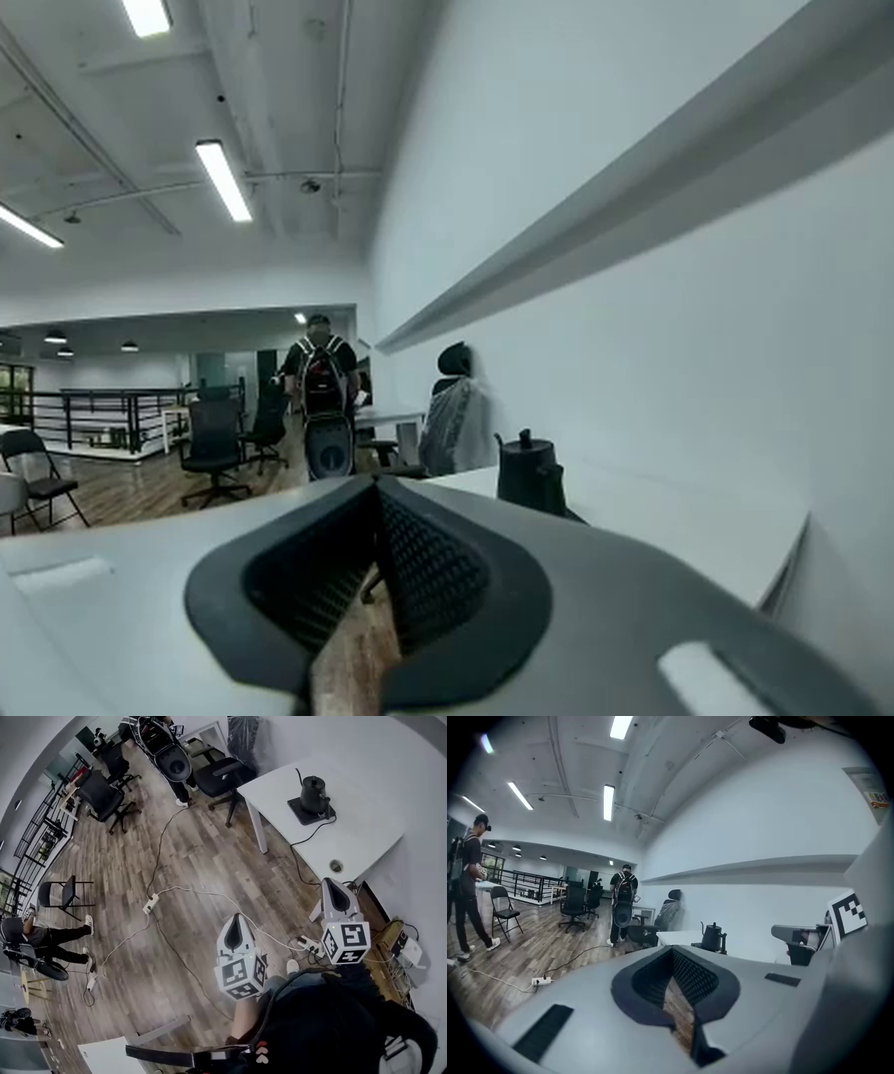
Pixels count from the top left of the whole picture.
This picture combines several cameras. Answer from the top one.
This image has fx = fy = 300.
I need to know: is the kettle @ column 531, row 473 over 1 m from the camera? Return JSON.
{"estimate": false}
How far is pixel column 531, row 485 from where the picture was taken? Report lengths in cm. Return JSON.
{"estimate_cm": 54.8}
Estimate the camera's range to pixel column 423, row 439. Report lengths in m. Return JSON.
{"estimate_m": 1.829}
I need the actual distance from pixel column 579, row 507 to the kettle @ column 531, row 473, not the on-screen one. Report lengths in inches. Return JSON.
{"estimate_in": 9.9}
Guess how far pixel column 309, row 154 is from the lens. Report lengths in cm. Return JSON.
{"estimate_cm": 240.6}
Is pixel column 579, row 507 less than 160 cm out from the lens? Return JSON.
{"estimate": true}
